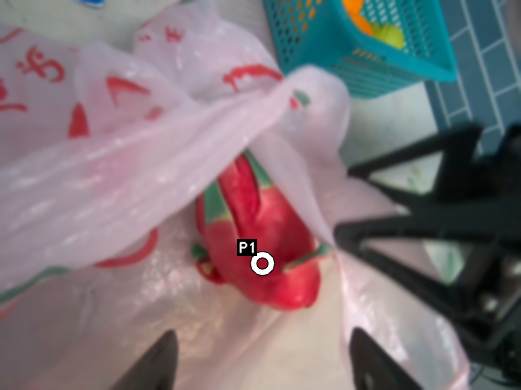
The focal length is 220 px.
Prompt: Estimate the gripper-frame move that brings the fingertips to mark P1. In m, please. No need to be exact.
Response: right 0.00 m, up 0.00 m, forward 0.05 m

